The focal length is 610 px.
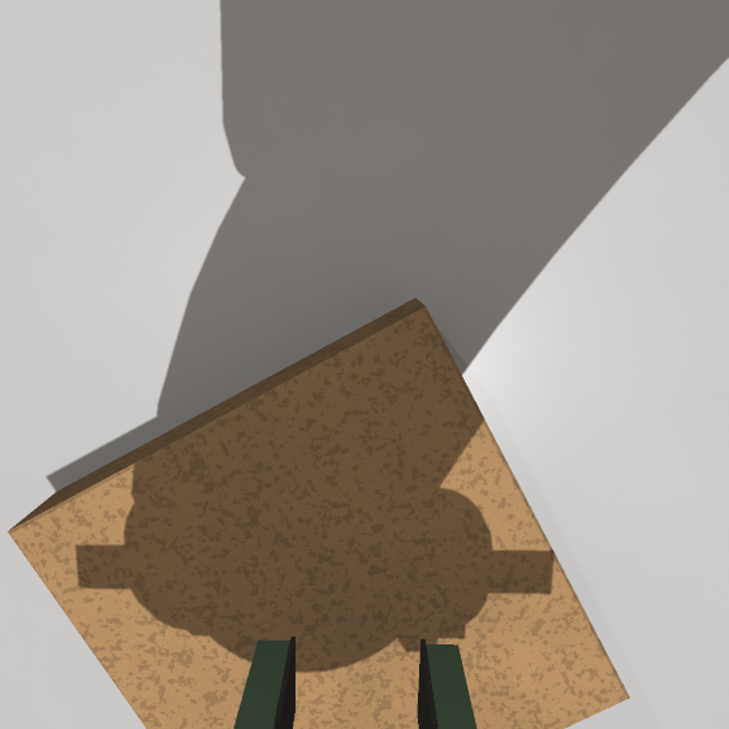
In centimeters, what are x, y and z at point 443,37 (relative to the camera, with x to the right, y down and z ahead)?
(2.0, -8.2, 15.2)

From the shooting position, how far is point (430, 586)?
15.1 cm

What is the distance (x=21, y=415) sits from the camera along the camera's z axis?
0.17 metres

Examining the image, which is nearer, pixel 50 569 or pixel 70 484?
pixel 50 569

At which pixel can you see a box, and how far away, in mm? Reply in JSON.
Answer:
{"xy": [324, 551], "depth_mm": 149}

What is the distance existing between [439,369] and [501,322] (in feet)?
0.11

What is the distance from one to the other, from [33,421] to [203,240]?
7.0cm

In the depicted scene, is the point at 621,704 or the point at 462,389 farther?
the point at 621,704

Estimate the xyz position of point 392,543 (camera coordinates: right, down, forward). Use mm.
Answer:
(7, 44, 149)

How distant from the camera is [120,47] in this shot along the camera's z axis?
0.15 m

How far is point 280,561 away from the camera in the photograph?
149 millimetres

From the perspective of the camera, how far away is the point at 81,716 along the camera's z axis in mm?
187

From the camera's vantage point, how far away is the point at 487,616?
0.15 m

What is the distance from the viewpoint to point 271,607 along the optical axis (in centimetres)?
15.2

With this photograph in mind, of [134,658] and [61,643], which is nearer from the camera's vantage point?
[134,658]

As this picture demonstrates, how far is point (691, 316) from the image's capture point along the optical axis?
166 mm

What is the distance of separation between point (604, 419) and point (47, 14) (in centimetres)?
17.9

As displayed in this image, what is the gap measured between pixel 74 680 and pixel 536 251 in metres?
0.18
